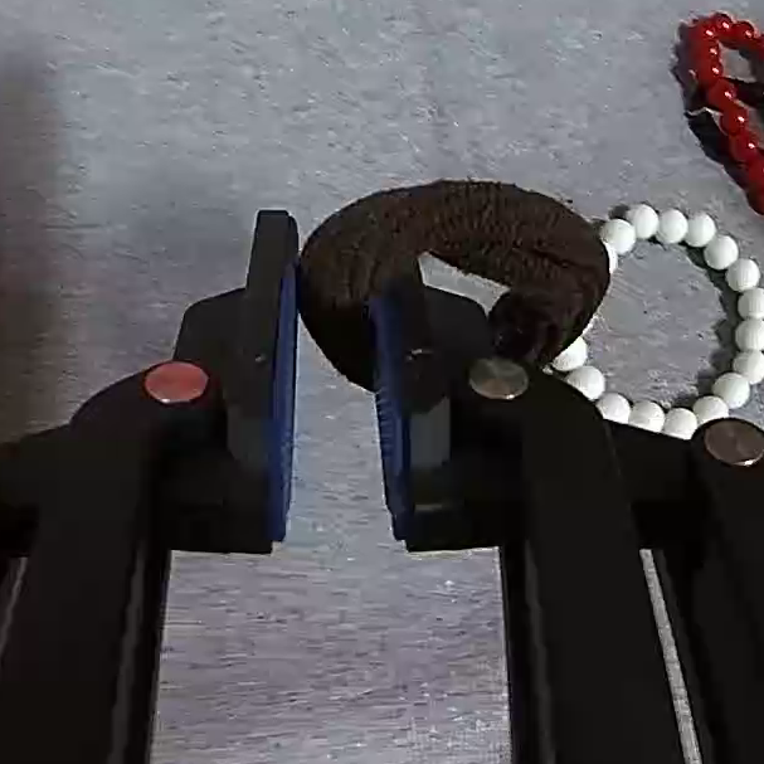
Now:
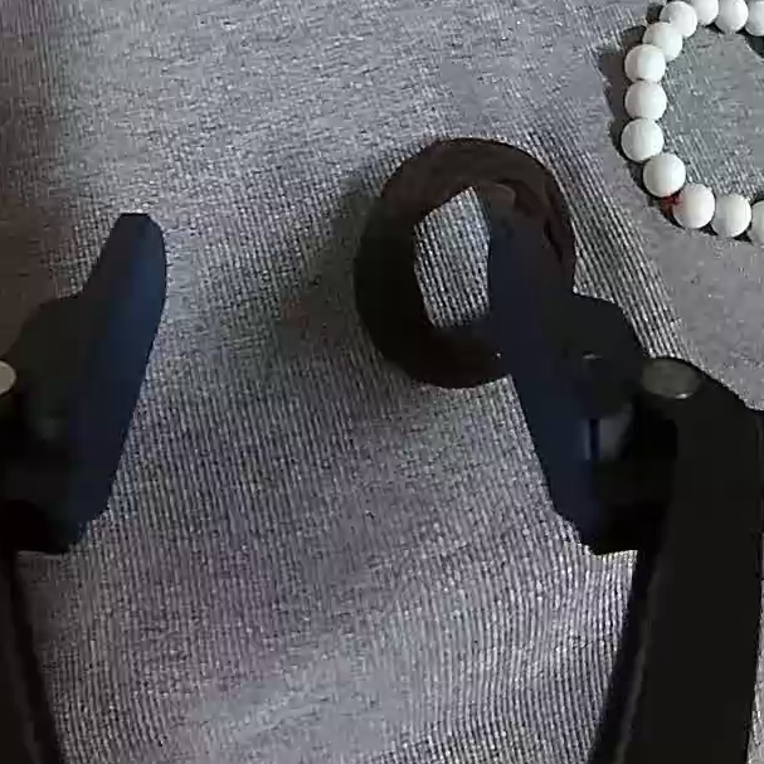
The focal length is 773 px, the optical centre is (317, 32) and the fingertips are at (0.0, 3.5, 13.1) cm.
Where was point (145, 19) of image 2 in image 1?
[126, 221]
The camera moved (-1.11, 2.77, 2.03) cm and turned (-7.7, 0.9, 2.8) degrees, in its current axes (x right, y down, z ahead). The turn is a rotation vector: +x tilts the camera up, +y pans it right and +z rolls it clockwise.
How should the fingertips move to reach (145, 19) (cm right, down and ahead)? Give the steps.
In image 1: (126, 221)
Lens distortion: too large to triangulate
Depth: about 17.2 cm
Right of the camera = (x - centre x) * depth / focal length = (145 - 317) * 17.2 / 773 = -3.8 cm
Down from the camera = (y - centre y) * depth / focal length = (19 - 32) * 17.2 / 773 = -0.3 cm
From the fingertips = (right, down, depth) - fingertips = (-3.8, -0.3, 17.2) - (0.0, 3.5, 13.1) = (-3.8, -3.8, 4.1) cm
Is that point where the fingertips would close? no
